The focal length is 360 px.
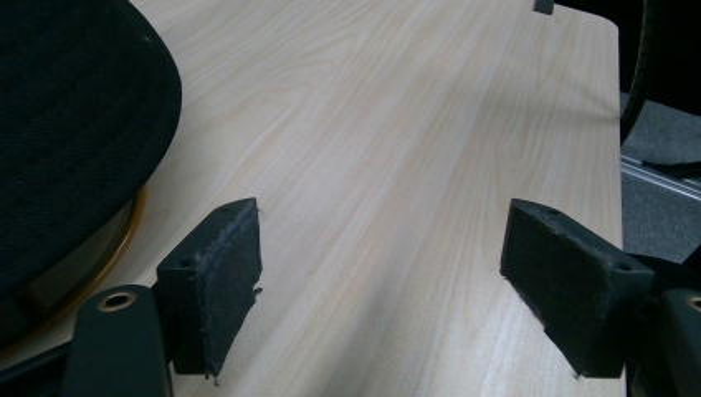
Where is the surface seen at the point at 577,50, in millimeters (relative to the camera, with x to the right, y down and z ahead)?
(231, -151, 362)

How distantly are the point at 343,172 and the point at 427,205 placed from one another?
0.06 m

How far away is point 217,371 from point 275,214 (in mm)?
130

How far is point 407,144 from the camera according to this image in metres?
0.25

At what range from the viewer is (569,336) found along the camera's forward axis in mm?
76

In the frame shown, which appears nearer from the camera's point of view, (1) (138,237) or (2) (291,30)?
(1) (138,237)

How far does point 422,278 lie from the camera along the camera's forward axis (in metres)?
0.18

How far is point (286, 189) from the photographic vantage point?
0.21 m

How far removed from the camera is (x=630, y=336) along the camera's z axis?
0.07m

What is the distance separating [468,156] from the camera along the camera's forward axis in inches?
9.67

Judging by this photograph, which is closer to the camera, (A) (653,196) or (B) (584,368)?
(B) (584,368)

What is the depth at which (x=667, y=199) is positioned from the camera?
1.23 metres

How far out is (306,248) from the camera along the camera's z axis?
18.9cm

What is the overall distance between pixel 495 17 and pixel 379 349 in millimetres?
381

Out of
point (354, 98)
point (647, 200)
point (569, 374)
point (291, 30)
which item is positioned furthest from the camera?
point (647, 200)

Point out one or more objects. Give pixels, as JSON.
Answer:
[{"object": "dark cable", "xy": [639, 75]}, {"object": "black fabric hat", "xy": [73, 124]}]

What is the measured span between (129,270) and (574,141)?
0.30 metres

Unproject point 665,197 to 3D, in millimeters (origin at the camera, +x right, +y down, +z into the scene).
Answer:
(1089, -4, 1232)
